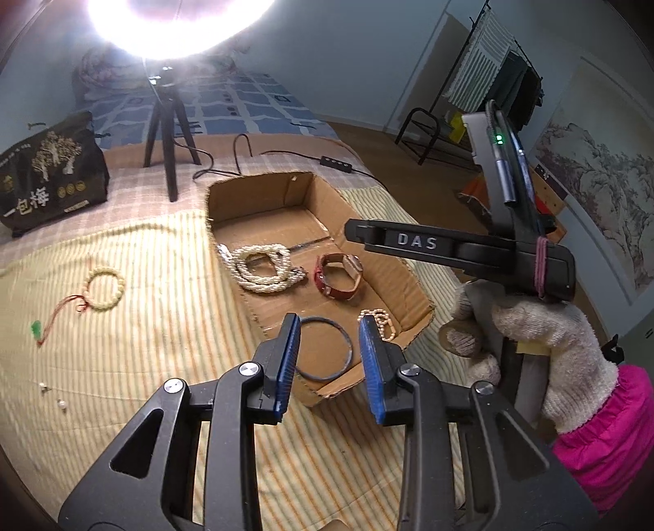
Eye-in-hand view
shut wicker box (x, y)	not in frame
the tripod range from camera	27.5 centimetres
distance from the spot at pixel (x=272, y=282) to the spot at pixel (x=220, y=280)	6.0 centimetres
